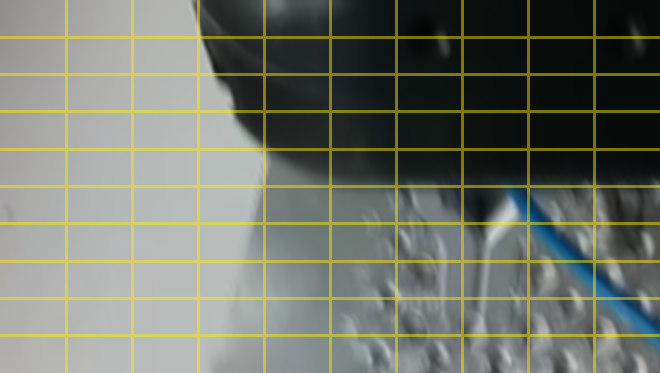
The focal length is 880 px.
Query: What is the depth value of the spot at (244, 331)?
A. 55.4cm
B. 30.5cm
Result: B
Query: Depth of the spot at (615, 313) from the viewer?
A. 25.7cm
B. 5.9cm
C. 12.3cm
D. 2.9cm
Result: A
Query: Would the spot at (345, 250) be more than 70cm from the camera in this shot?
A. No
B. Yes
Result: A
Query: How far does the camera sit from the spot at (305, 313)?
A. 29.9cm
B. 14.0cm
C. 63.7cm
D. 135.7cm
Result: A
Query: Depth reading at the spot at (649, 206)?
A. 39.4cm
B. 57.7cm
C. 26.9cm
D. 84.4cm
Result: C
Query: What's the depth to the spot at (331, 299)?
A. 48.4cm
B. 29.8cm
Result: B
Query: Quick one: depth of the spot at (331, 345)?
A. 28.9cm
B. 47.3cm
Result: A
